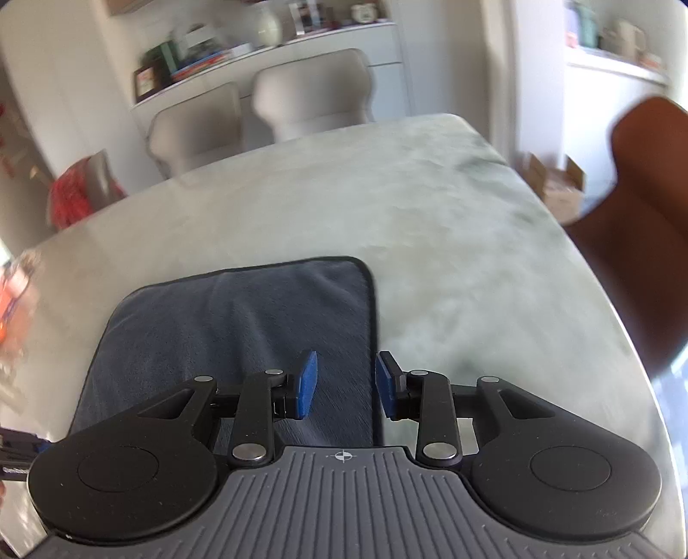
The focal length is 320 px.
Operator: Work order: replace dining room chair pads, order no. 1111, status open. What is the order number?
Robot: The order number is 1111.
Operator: The spot at (92, 163) nearer to the lens than the towel @ (241, 327)? Answer in JSON.
Robot: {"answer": false}
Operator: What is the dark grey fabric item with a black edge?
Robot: It looks like a cloth or towel laid flat.
Operator: Can you tell how far the spot at (97, 363) is from the camera in inches? Answer in JSON.
Robot: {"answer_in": 12.6}
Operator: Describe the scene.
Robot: A gripper with black arms and blue-tipped fingers is held over a pale marble-look table with a dark cloth on it. Light-coloured chairs stand at the far side and a brown chair is on the right. Behind them is a white counter with various items on top, and a cardboard box sits on the floor.
